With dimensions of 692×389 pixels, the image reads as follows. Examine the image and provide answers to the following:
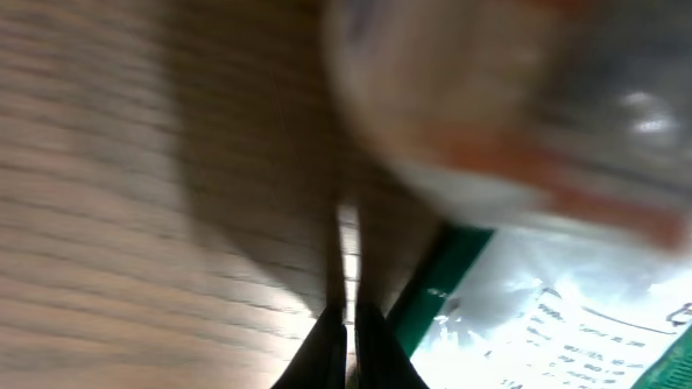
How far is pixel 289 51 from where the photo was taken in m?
0.065

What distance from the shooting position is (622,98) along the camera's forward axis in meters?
0.067

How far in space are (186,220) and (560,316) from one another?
0.088 meters

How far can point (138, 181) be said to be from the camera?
3.02 inches

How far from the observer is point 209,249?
0.281 ft

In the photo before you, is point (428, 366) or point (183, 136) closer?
point (183, 136)

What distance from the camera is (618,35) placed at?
0.062 m

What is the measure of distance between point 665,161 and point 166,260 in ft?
0.348

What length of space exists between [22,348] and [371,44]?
0.385 ft

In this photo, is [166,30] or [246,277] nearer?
[166,30]

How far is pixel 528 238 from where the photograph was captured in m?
0.079

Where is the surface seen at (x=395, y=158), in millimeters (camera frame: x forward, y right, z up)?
(73, 10, 7)

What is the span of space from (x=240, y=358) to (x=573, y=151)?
9.5 cm

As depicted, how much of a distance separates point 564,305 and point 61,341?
12.7 centimetres

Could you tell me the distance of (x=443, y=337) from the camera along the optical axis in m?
0.093

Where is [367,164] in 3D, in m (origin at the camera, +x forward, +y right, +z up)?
(0.076, 0.004, 0.006)

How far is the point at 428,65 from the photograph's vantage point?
0.064 metres

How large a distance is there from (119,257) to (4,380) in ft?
0.199

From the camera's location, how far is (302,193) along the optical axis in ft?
0.260

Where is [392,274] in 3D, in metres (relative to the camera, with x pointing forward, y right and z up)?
(0.089, 0.011, -0.019)

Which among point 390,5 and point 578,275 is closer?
point 390,5
